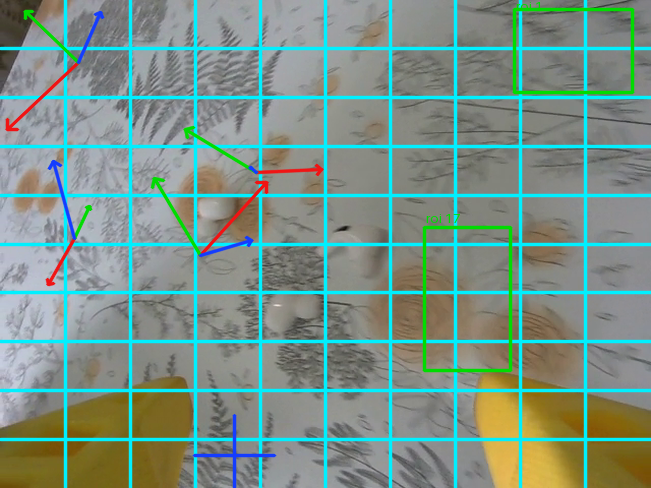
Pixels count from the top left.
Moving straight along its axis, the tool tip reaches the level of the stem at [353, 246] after 8.6 centimeters.
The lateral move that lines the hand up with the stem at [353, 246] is 1.0 centimeters to the right.
